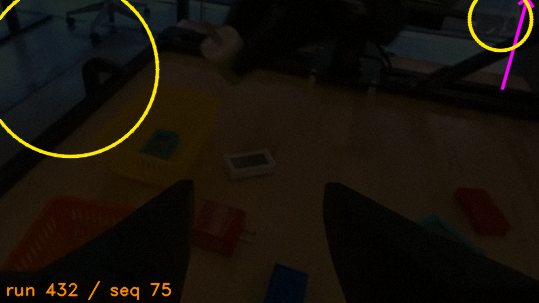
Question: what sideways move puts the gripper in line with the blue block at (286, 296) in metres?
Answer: 0.049 m to the right

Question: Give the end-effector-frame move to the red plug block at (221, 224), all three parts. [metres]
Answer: 0.012 m to the left, then 0.174 m down, then 0.248 m forward

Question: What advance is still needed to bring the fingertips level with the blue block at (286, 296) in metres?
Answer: 0.182 m

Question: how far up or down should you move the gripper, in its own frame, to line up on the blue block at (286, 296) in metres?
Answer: 0.207 m down

